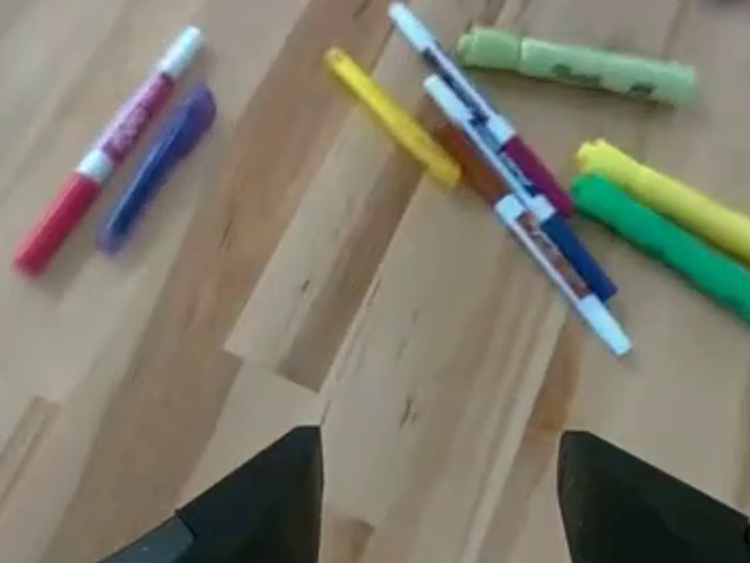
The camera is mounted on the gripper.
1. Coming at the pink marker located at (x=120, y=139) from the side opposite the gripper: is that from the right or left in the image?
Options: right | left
left
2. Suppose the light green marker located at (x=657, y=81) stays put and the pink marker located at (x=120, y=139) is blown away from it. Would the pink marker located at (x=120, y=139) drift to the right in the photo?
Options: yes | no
no
